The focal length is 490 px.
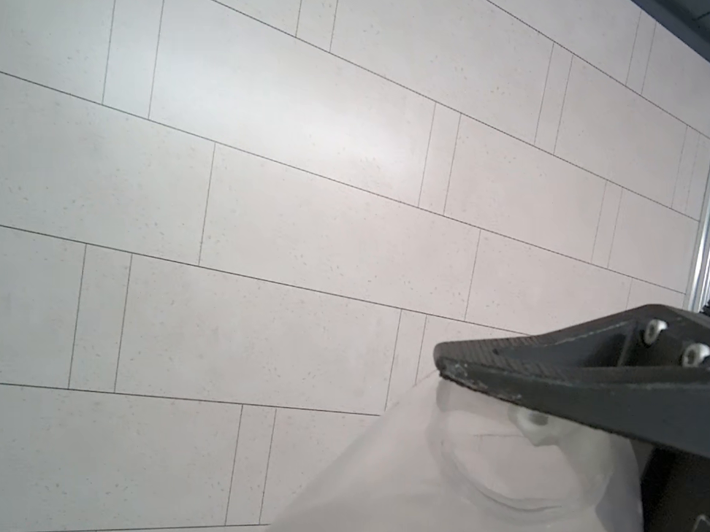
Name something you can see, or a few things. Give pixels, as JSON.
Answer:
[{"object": "small clear cylindrical jar", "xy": [472, 513]}]

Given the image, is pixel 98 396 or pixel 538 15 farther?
pixel 538 15

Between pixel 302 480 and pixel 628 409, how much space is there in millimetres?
533

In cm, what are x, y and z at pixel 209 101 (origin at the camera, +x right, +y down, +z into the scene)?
(-14.3, -15.0, 56.3)

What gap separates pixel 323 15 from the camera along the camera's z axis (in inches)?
23.80

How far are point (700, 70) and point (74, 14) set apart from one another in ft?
2.913

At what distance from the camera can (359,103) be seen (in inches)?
24.13

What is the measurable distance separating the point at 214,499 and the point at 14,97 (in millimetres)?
404

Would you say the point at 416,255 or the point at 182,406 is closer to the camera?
the point at 182,406

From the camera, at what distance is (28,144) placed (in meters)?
0.520

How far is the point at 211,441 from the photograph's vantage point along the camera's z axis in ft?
1.781

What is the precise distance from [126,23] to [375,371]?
1.358ft

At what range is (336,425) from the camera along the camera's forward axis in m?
0.585

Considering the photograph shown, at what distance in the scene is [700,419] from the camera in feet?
0.301

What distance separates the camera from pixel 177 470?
1.742 feet

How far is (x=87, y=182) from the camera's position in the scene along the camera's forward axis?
0.529 meters

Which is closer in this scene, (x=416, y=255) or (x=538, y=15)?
(x=416, y=255)

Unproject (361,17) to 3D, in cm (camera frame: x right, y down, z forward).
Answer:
(1.4, -26.1, 61.9)
